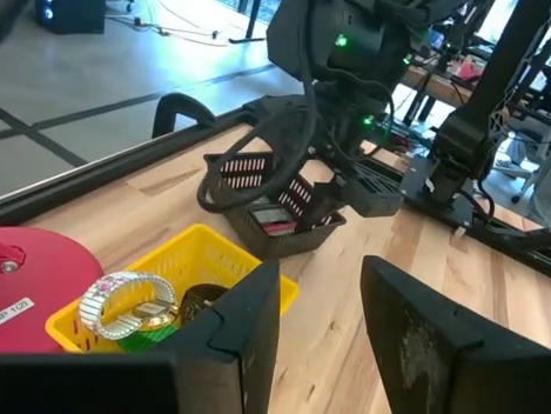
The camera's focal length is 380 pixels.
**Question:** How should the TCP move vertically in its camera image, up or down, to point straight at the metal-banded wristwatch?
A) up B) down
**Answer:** B

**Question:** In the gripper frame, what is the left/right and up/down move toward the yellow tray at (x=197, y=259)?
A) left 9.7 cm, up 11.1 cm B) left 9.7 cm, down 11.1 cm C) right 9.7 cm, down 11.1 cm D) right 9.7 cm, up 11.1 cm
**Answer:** B

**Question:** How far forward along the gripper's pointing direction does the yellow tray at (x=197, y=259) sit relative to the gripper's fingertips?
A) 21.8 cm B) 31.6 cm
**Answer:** A

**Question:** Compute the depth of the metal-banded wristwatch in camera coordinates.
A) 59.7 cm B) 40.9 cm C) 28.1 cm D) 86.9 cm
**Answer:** C

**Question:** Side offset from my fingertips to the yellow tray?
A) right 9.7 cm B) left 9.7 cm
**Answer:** B

